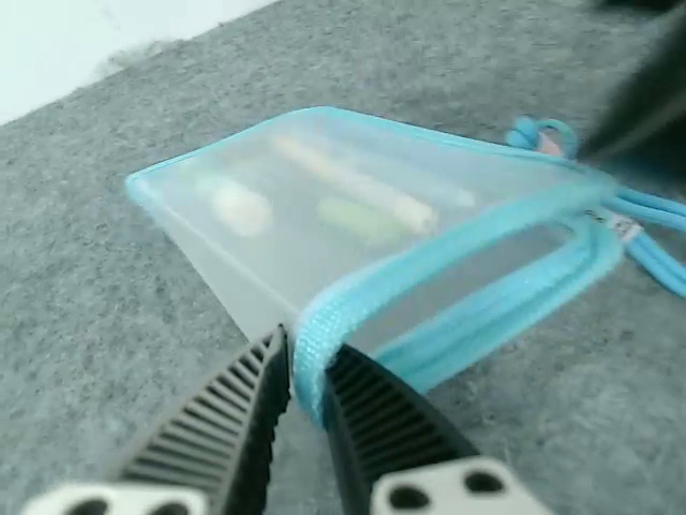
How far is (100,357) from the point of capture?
23.3cm

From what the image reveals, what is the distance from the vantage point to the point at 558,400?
0.188m

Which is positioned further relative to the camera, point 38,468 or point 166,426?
point 38,468

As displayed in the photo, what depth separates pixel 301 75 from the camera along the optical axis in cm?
34.6

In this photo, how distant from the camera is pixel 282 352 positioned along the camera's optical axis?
4.59 inches

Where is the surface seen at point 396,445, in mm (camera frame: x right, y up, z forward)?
(10, -33, 86)

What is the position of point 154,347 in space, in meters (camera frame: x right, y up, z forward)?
(-0.089, -0.042, 0.232)

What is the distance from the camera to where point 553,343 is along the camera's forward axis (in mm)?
201

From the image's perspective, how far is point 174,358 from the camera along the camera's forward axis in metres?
0.226

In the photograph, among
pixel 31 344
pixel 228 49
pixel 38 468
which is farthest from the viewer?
pixel 228 49

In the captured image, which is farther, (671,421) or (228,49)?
(228,49)

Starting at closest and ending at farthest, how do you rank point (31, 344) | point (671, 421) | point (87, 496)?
point (87, 496)
point (671, 421)
point (31, 344)

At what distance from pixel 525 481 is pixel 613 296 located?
0.089 metres

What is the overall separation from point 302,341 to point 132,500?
0.047 meters

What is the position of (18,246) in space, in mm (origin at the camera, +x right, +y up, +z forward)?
(-191, 8, 288)

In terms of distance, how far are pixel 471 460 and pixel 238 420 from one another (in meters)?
0.043

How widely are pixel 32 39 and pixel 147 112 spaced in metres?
0.099

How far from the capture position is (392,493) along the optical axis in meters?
0.072

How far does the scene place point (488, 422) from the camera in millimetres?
188

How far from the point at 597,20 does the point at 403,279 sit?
306 mm

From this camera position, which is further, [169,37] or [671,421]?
[169,37]

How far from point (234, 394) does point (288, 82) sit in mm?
289

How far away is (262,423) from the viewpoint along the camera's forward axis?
9.7 centimetres
